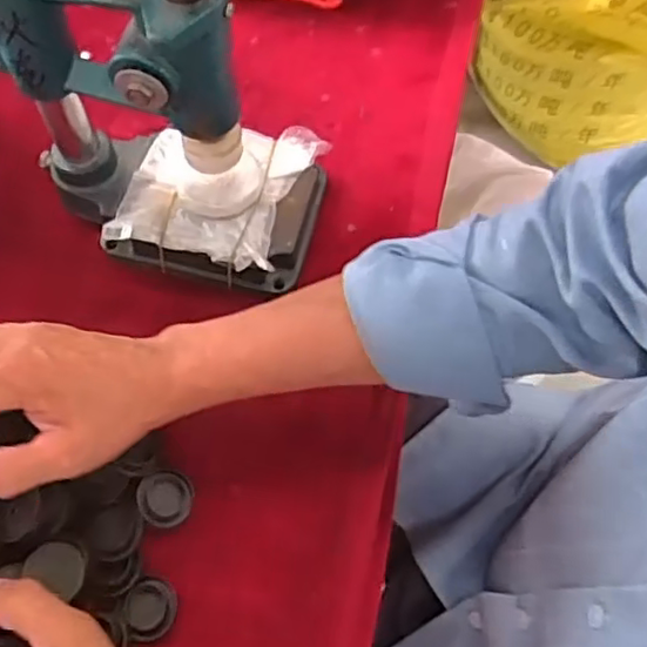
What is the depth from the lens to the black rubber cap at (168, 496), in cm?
43.1
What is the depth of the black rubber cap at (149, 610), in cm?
40.2
